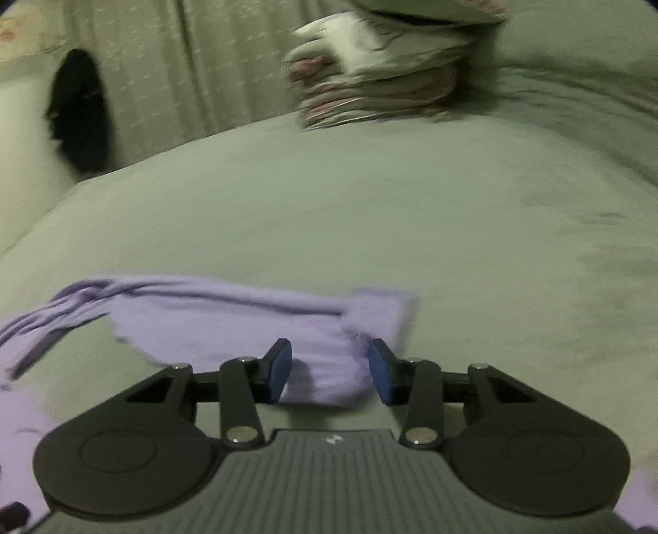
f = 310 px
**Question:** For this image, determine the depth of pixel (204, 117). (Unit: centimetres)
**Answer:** 196 cm.

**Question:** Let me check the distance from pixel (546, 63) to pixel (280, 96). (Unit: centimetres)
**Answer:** 199 cm.

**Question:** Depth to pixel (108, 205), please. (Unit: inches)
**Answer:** 24 in.

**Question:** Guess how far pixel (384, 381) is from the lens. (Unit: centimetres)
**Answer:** 10 cm.

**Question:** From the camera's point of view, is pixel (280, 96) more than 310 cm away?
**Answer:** No.

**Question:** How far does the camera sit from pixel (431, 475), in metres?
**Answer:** 0.05 m.

